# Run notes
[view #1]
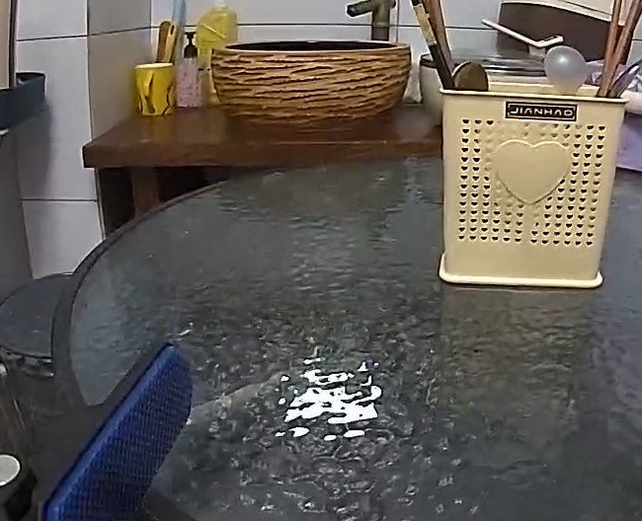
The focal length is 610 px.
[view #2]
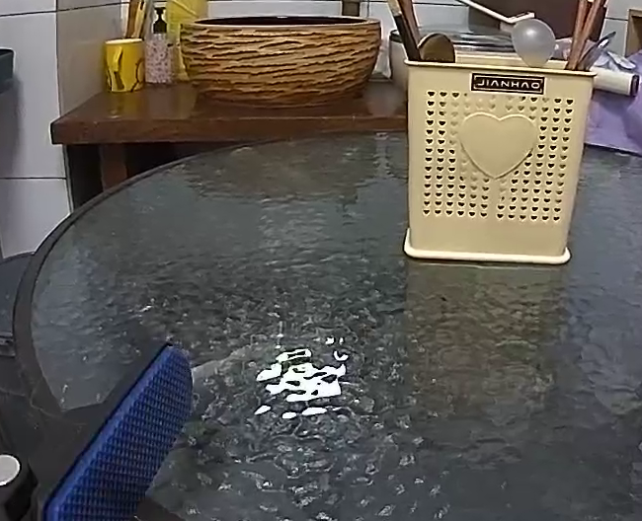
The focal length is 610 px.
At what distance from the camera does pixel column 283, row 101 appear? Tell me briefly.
Approximately 40.0 inches.
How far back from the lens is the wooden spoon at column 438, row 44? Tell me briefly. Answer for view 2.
17.5 inches or so.
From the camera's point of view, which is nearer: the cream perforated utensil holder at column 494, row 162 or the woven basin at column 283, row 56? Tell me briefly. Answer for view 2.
The cream perforated utensil holder.
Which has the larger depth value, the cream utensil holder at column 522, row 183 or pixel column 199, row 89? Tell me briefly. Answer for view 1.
I think pixel column 199, row 89.
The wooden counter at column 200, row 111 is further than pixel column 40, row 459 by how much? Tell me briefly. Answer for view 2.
The wooden counter at column 200, row 111 sits 36.8 inches further back.
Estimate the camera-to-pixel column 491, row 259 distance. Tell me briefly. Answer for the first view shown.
That's 18.6 inches.
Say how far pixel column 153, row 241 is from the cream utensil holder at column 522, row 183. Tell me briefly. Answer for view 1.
The distance is about 14.0 inches.
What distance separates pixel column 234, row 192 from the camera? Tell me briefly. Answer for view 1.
29.0 inches or so.
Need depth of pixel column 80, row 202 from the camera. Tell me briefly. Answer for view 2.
43.2 inches from the camera.
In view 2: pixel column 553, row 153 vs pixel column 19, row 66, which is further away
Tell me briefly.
Pixel column 19, row 66, it's more distant.
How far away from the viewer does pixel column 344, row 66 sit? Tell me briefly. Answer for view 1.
Looks like 38.3 inches.
